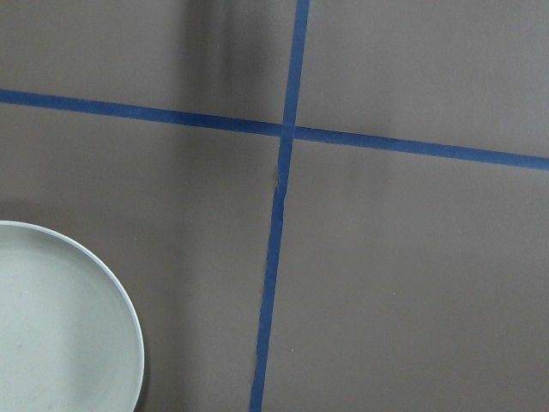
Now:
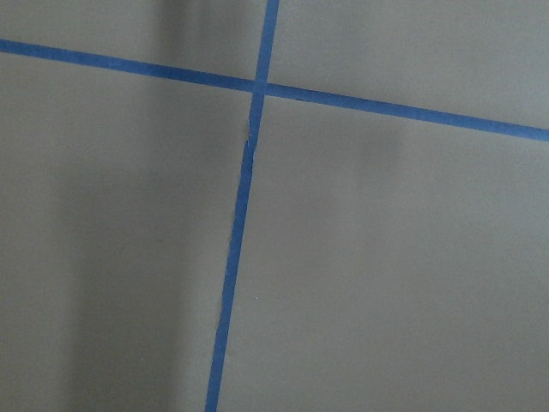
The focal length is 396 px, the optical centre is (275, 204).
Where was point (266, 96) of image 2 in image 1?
[294, 139]
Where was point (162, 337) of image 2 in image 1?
[196, 393]
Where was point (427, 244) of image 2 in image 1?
[462, 284]
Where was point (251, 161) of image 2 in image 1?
[282, 208]
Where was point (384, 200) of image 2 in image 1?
[418, 242]
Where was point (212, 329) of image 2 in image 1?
[247, 381]
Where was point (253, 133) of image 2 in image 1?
[283, 179]
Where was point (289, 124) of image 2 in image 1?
[319, 169]
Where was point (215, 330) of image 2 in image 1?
[250, 383]
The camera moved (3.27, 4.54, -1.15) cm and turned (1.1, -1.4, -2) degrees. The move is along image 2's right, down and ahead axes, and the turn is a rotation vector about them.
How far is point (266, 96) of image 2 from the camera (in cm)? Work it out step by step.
In image 1: (294, 139)
Lens distortion: small
With the camera's turn undone = (294, 139) rotated by (-1.1, 1.4, 2) degrees = (306, 148)
Shift in y = 148 - 96 = 52 px
Pixels from centre = 148 - 204 = -56 px
Depth = (focal length * move down - pixels from centre * move ahead) / shift = (396 * 4.54 - (-56) * (-1.15)) / 52 = (1797.84 - 64.4) / 52 = 1733.44 / 52 = 33.3 cm
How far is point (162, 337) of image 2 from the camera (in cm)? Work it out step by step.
In image 1: (196, 393)
Lens distortion: small
With the camera's turn undone = (196, 393) rotated by (-1.1, 1.4, 2) degrees = (199, 399)
Shift in y = 399 - 337 = 62 px
Pixels from centre = 399 - 204 = 195 px
Depth = (focal length * move down - pixels from centre * move ahead) / shift = (396 * 4.54 - 195 * (-1.15)) / 62 = (1797.84 - (-224.25)) / 62 = 2022.09 / 62 = 32.6 cm
